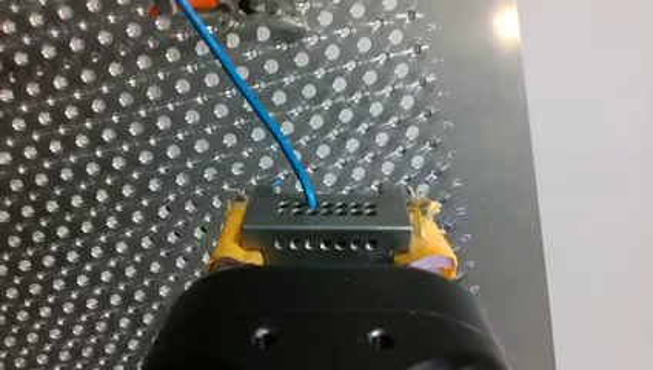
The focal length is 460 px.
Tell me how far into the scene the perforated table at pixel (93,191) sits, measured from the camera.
~13.0 inches
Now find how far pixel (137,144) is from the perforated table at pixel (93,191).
~2.0 inches
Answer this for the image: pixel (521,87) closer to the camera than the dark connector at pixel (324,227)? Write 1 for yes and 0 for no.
0
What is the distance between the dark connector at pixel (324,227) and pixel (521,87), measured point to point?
~8.9 inches
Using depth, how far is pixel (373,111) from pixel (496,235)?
~4.8 inches
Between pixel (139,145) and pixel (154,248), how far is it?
~3.0 inches
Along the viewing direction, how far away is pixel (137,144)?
~12.5 inches
